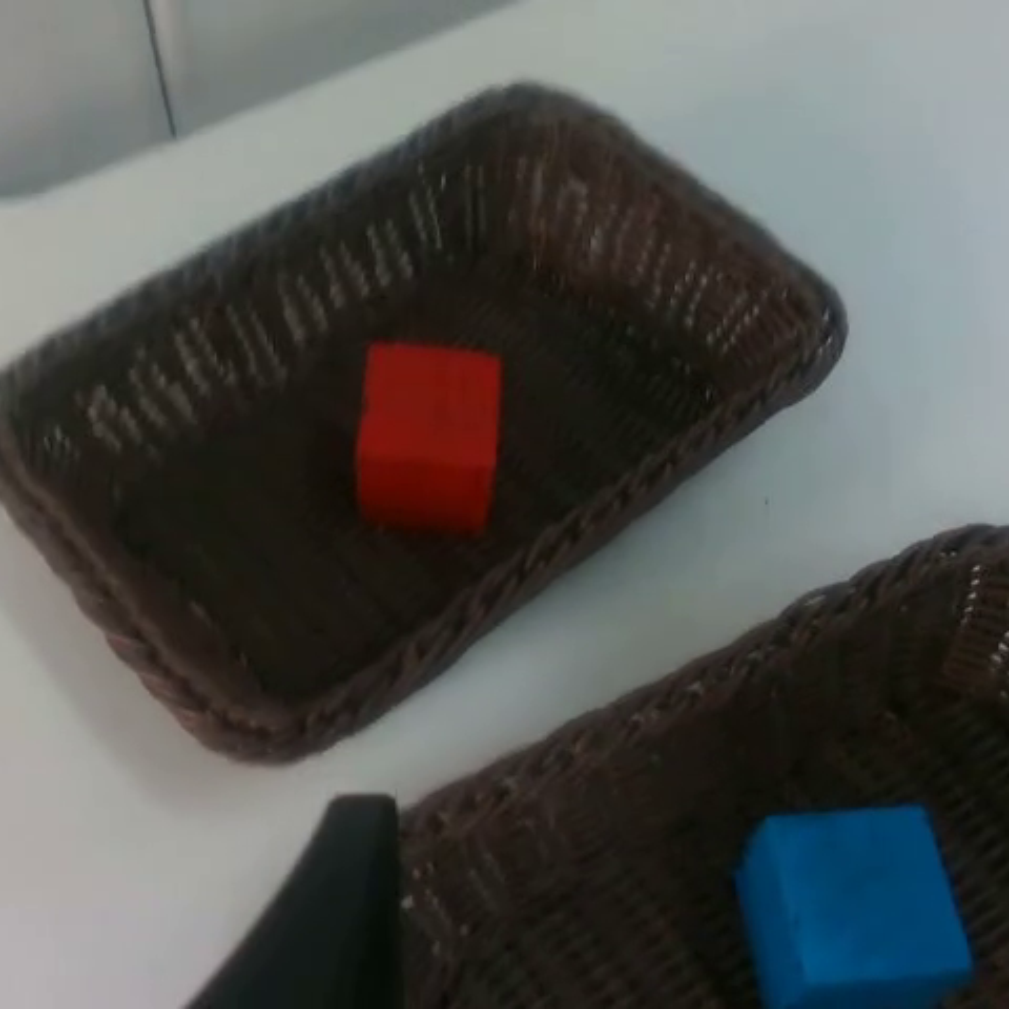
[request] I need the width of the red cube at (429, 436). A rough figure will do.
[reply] 0.05 m
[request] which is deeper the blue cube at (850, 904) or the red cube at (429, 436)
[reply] the red cube
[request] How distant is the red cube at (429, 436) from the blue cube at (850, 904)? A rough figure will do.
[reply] 0.20 m
